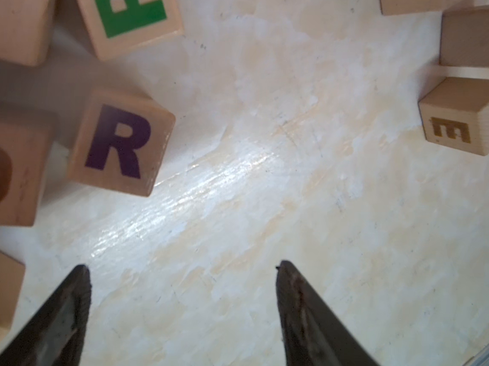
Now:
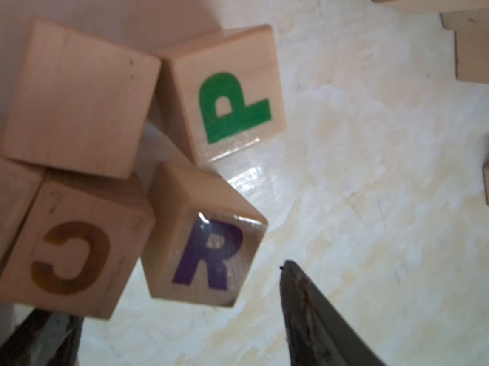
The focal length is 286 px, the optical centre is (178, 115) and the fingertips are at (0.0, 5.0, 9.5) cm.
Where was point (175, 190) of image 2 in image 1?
[89, 90]
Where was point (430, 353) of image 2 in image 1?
[381, 284]
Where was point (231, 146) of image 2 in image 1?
[130, 42]
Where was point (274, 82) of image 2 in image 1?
out of view
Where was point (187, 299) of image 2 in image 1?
[102, 184]
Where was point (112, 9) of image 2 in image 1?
out of view
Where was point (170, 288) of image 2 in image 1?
[84, 171]
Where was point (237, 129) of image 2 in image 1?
[134, 26]
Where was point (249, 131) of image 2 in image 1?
[147, 29]
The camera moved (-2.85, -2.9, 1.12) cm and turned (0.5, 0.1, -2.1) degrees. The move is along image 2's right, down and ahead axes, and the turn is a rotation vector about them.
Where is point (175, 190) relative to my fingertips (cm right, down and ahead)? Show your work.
Match in image 1: (89, 90)
Lens distortion: small
With the camera's turn undone = (89, 90) rotated by (-0.5, -0.1, 2.1) degrees = (89, 89)
Shift in y = 89 - 190 = -101 px
Pixels from centre = 89 - 115 = -26 px
Depth = (focal length · move down - pixels from centre · move ahead) / shift = (286 · (-2.9) - (-26) · 1.12) / (-101) = (-829.4 - (-29.12)) / (-101) = -800.28 / (-101) = 7.9 cm
Right of the camera = (x - centre x) · depth / focal length = (175 - 178) · 7.9 / 286 = -0.1 cm
Down from the camera = (y - centre y) · depth / focal length = (190 - 115) · 7.9 / 286 = 2.1 cm
Offset = (right, down, depth) - fingertips = (-0.1, 2.1, 7.9) - (0.0, 5.0, 9.5) = (-0.1, -2.9, -1.6) cm
If I closed now, would that point be between the fingertips? no
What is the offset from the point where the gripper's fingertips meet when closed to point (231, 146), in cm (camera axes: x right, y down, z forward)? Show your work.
Match in image 1: (130, 42)
Lens distortion: small
With the camera's turn undone = (130, 42) rotated by (-0.5, -0.1, 2.1) degrees = (132, 43)
Shift in y = 43 - 146 = -103 px
Pixels from centre = 43 - 115 = -72 px
Depth = (focal length · move down - pixels from centre · move ahead) / shift = (286 · (-2.9) - (-72) · 1.12) / (-103) = (-829.4 - (-80.64)) / (-103) = -748.76 / (-103) = 7.3 cm
Right of the camera = (x - centre x) · depth / focal length = (231 - 178) · 7.3 / 286 = 1.4 cm
Down from the camera = (y - centre y) · depth / focal length = (146 - 115) · 7.3 / 286 = 0.8 cm
Offset = (right, down, depth) - fingertips = (1.4, 0.8, 7.3) - (0.0, 5.0, 9.5) = (1.4, -4.2, -2.2) cm
If I closed now, would that point be between the fingertips? no
